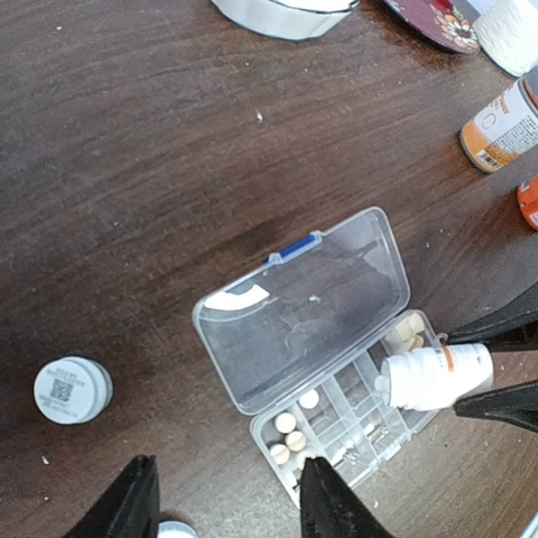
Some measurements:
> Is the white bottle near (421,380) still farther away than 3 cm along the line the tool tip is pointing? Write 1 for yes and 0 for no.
1
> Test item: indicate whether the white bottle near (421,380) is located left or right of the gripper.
Right.
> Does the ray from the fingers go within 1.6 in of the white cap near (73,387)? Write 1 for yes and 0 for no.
0
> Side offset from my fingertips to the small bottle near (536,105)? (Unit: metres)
Right: 0.236 m.
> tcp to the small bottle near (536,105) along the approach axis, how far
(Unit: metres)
0.178 m.
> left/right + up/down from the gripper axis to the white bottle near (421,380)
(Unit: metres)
Right: 0.092 m and down: 0.023 m.
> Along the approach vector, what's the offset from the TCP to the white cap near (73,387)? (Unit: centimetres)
4.2 cm.
